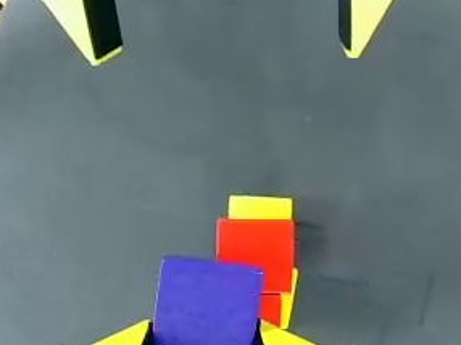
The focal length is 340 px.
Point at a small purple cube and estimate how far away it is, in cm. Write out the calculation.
Position in the image: (207, 305)
Opposite edges: (157, 302), (256, 315)
Size in the image = √((256 - 157)² + (315 - 302)²) = 100 px
Actual size ≈ 2.8 cm
Depth = focal length × actual size / size in the image = 340 × 2.8 / 100 = 9.5 cm
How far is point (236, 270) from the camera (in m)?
0.094
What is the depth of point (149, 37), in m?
0.281
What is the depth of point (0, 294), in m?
0.271
